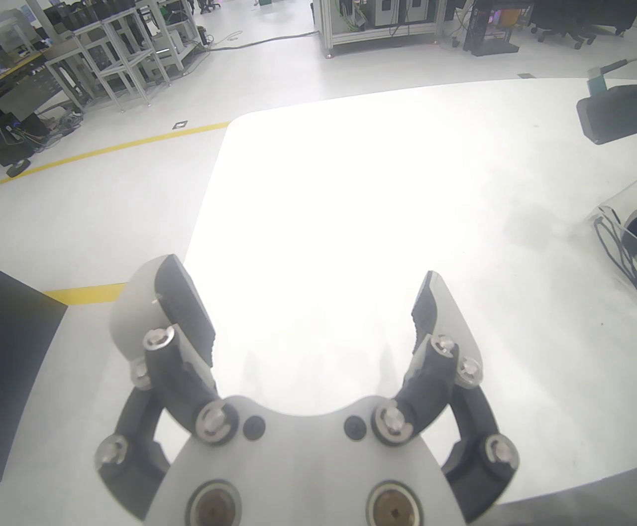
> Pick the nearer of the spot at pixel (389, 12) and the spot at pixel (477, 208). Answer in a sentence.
Between the spot at pixel (389, 12) and the spot at pixel (477, 208), the one that comes first in depth is the spot at pixel (477, 208).
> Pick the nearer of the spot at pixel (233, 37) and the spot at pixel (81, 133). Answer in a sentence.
Between the spot at pixel (233, 37) and the spot at pixel (81, 133), the one that comes first in depth is the spot at pixel (81, 133).
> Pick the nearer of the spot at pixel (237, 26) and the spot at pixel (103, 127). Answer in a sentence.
Between the spot at pixel (237, 26) and the spot at pixel (103, 127), the one that comes first in depth is the spot at pixel (103, 127).
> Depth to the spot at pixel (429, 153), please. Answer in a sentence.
The camera sees the spot at pixel (429, 153) at a depth of 0.3 m.
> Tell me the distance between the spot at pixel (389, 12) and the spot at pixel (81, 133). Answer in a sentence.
The direct distance between the spot at pixel (389, 12) and the spot at pixel (81, 133) works out to 3.5 m.
